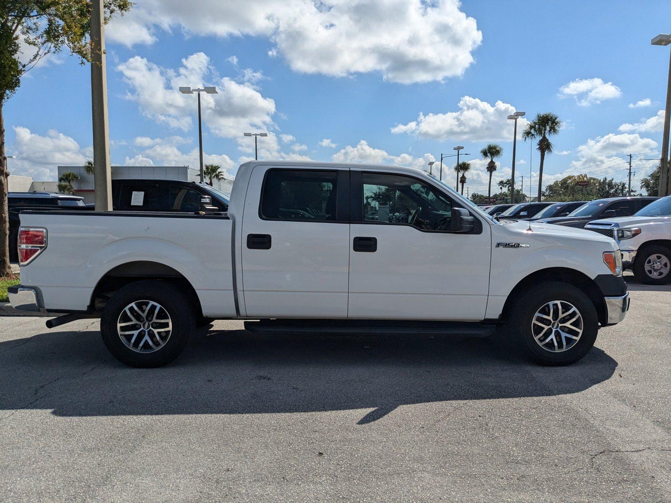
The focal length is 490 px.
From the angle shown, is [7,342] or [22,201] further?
[22,201]

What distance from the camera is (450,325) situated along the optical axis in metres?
4.85

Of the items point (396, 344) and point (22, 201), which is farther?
point (22, 201)

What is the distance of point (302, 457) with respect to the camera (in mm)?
3146

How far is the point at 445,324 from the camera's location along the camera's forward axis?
4.84 m

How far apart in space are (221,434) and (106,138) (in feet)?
21.0

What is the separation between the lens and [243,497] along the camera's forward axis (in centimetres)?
270

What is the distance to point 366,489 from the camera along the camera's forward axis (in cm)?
278

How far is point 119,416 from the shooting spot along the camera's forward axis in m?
3.74

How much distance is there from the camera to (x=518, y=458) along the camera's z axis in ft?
10.3

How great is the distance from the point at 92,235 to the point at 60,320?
920 mm

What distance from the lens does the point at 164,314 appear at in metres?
4.75

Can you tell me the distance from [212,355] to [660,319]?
19.7 ft

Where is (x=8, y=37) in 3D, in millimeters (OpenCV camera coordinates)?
(-5206, -3399, 7855)

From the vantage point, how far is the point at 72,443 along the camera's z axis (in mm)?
3318

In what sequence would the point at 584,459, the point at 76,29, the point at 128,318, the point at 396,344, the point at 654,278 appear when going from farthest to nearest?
the point at 654,278 > the point at 76,29 > the point at 396,344 > the point at 128,318 > the point at 584,459

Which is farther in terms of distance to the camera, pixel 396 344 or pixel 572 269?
pixel 396 344

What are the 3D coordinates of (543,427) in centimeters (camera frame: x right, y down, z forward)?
(150, 127, 357)

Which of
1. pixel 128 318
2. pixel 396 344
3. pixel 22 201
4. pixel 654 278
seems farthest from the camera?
pixel 22 201

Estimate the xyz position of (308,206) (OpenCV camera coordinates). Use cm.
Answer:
(-26, -45, 483)

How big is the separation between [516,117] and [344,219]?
25.8 m

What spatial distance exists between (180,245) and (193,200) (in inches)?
237

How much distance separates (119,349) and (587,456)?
3999 millimetres
